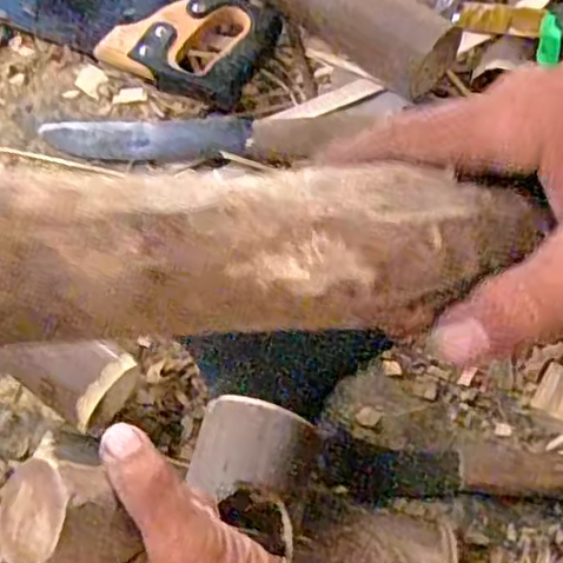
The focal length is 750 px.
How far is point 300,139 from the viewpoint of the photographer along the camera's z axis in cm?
62.8

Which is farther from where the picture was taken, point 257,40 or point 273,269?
point 257,40

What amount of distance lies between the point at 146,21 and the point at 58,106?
0.109 meters

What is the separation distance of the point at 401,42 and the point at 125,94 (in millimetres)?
244

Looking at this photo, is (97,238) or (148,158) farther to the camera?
(148,158)

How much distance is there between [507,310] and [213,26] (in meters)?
0.519

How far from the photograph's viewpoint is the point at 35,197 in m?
0.189

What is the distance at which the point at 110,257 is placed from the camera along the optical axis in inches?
7.42

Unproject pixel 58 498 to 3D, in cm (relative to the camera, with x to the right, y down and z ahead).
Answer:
(-8.7, 8.5, 28.9)

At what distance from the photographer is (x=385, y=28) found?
2.108ft

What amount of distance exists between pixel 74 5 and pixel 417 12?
1.028ft

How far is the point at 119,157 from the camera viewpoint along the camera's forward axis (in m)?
0.634

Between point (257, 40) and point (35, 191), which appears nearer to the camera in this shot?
point (35, 191)

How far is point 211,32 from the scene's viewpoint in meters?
0.677

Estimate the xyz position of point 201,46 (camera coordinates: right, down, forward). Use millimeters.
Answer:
(-74, -218, 693)

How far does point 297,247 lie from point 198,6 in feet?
1.751

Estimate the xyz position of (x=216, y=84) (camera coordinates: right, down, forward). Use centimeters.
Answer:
(-5.9, -17.7, 66.8)

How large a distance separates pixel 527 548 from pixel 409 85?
0.384 metres

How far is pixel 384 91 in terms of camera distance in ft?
2.192

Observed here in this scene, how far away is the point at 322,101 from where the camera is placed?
0.664 metres

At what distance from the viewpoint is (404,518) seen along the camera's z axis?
1.689 ft
